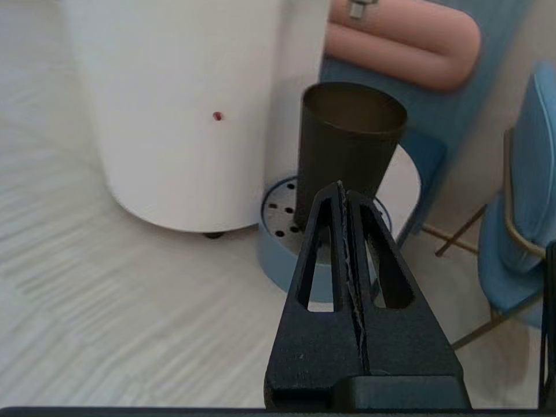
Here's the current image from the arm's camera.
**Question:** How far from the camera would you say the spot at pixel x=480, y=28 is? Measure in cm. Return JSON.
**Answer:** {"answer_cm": 97.9}

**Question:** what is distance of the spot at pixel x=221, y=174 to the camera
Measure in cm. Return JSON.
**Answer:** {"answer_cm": 31.6}

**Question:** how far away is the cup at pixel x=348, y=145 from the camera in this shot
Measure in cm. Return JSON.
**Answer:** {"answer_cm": 24.2}

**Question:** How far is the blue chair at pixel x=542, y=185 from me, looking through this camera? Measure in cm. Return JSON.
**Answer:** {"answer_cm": 62.2}

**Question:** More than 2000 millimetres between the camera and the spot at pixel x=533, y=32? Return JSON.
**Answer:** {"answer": false}

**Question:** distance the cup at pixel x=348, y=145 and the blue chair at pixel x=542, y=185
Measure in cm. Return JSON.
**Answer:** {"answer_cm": 56.3}

